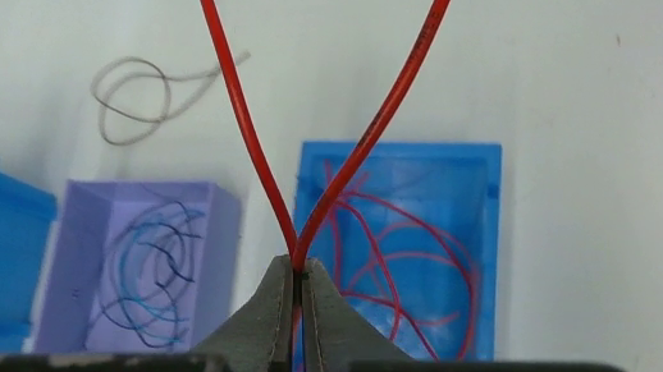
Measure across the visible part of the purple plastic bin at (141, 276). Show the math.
Physical size ≈ 18.0 cm
Edges: (53, 267), (233, 267)
Size in the image = 233 - 53 = 180 px
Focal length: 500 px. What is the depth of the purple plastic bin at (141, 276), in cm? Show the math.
Depth = focal length · physical size / size in the image = 500 · 18.0 / 180 = 50.0 cm
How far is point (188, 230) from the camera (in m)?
0.53
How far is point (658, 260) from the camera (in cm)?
40.6
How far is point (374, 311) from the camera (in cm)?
46.0
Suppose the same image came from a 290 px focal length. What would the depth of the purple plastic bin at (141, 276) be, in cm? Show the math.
Depth = focal length · physical size / size in the image = 290 · 18.0 / 180 = 29.0 cm
